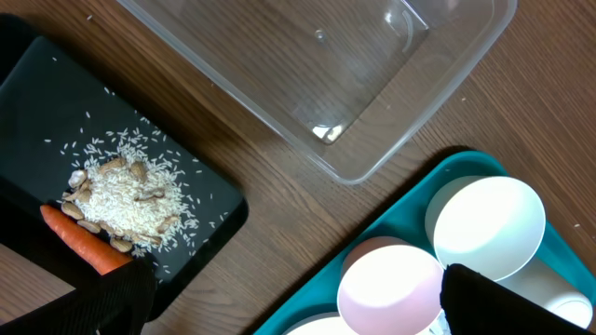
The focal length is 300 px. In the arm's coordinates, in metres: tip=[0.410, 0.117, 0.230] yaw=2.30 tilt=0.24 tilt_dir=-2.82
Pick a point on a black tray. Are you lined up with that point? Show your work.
Black tray: pixel (50, 91)
Spot straight below the gripper: (276, 149)
Offset right in the image ≈ -0.217 m
Offset up in the image ≈ 0.057 m
Image right, in the arm's axes = (cos(yaw), sin(yaw)) = (cos(2.30), sin(2.30)) = (-0.666, 0.746)
Image up, in the arm's axes = (-sin(yaw), cos(yaw)) = (-0.746, -0.666)
Move = offset right * image right + offset up * image up = -0.217 * (-0.666, 0.746) + 0.057 * (-0.746, -0.666) = (0.102, -0.200) m
Goal = tip + move = (0.410, 0.117) + (0.102, -0.200) = (0.512, -0.083) m
Distance to move = sqrt(0.102^2 + (-0.200)^2) = 0.225 m
Lined up (within 0.02 m)? 0.225 >= 0.02, so no
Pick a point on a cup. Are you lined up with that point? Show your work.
Cup: pixel (485, 220)
Spot straight below the gripper: (276, 149)
Offset right in the image ≈ 0.239 m
Offset up in the image ≈ -0.081 m
Image right, in the arm's axes = (cos(yaw), sin(yaw)) = (cos(2.30), sin(2.30)) = (-0.666, 0.746)
Image up, in the arm's axes = (-sin(yaw), cos(yaw)) = (-0.746, -0.666)
Move = offset right * image right + offset up * image up = 0.239 * (-0.666, 0.746) + (-0.081) * (-0.746, -0.666) = (-0.099, 0.232) m
Goal = tip + move = (0.410, 0.117) + (-0.099, 0.232) = (0.311, 0.349) m
Distance to move = sqrt((-0.099)^2 + 0.232^2) = 0.252 m
Lined up (within 0.02 m)? 0.252 >= 0.02, so no
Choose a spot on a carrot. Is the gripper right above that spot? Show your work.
Carrot: pixel (102, 256)
Spot straight below the gripper: (276, 149)
Offset right in the image ≈ -0.183 m
Offset up in the image ≈ -0.110 m
Image right, in the arm's axes = (cos(yaw), sin(yaw)) = (cos(2.30), sin(2.30)) = (-0.666, 0.746)
Image up, in the arm's axes = (-sin(yaw), cos(yaw)) = (-0.746, -0.666)
Move = offset right * image right + offset up * image up = -0.183 * (-0.666, 0.746) + (-0.110) * (-0.746, -0.666) = (0.204, -0.063) m
Goal = tip + move = (0.410, 0.117) + (0.204, -0.063) = (0.614, 0.054) m
Distance to move = sqrt(0.204^2 + (-0.063)^2) = 0.214 m
Lined up (within 0.02 m)? 0.214 >= 0.02, so no
